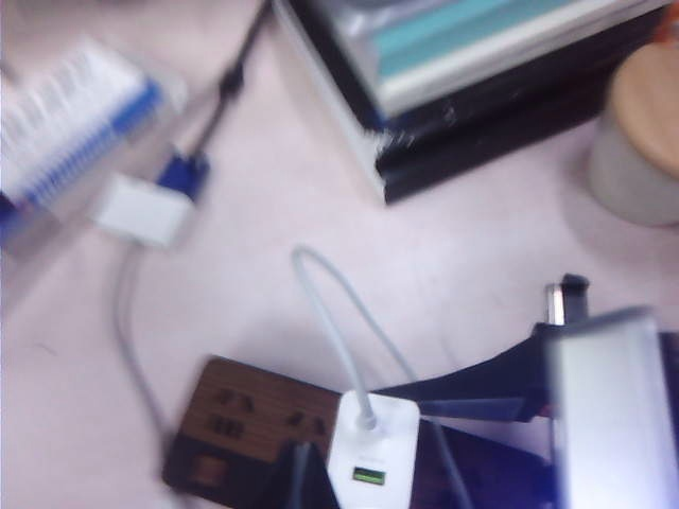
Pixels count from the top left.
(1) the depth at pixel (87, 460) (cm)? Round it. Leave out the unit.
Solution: 29
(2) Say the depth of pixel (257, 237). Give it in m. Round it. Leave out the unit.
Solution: 0.35
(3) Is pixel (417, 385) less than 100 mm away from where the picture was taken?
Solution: No
